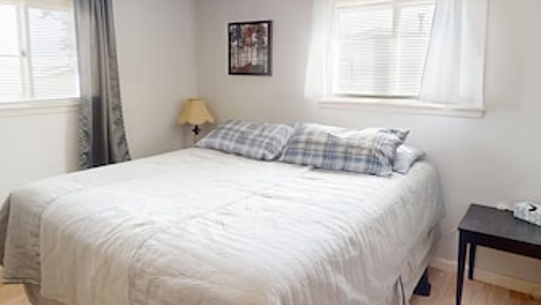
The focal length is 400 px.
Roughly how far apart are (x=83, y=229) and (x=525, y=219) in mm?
2321

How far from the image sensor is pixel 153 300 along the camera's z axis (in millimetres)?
1428

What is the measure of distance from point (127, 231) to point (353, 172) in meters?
1.40

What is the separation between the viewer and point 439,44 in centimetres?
252

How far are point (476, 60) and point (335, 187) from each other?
123cm

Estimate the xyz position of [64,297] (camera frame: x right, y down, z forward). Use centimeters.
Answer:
(-90, 62, 185)

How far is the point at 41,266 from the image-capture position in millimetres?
1982

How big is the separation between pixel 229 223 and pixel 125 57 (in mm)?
2219

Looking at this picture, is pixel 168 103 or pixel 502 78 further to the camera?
pixel 168 103

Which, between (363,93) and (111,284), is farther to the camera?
(363,93)

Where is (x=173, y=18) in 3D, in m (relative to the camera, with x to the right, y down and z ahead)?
(-0.92, -1.29, 3.67)

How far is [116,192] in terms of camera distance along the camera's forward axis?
2.09 metres

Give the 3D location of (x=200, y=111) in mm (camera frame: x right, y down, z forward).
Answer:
(-656, -412, 3763)

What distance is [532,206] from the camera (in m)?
2.34

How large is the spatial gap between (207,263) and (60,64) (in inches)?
89.9

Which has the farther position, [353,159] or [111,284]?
[353,159]

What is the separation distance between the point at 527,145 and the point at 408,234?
0.99 m

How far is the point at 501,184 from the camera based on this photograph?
2535mm

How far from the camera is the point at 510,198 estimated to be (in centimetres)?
252

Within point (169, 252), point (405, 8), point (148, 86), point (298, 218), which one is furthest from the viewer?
point (148, 86)

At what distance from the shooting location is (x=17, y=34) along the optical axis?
2.69 metres

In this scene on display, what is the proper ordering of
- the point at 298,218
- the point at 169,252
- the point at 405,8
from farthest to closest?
the point at 405,8 → the point at 298,218 → the point at 169,252

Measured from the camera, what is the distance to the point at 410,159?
2543 millimetres
